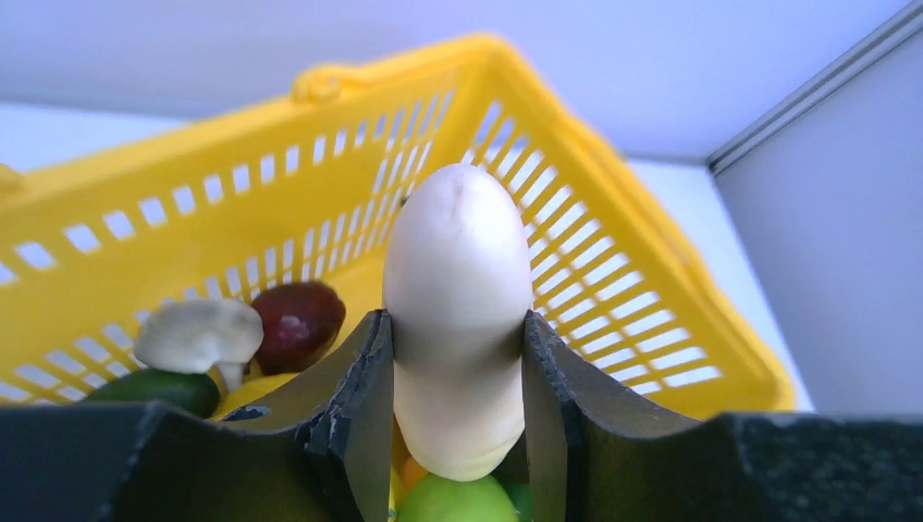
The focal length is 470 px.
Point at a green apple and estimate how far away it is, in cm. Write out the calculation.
Pixel: (456, 501)
Edge pixels: (402, 498), (509, 498)
Apparent span = 509 - 402 = 107 px
Actual span ≈ 6.8 cm
Depth = focal length × actual span / apparent span = 470 × 6.8 / 107 = 29.9 cm
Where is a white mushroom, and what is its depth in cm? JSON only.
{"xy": [201, 333], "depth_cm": 31.8}
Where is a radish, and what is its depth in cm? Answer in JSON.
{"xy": [456, 272], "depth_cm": 12.3}
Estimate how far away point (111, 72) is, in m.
0.46
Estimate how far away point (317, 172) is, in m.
0.31
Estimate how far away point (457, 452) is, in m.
0.16
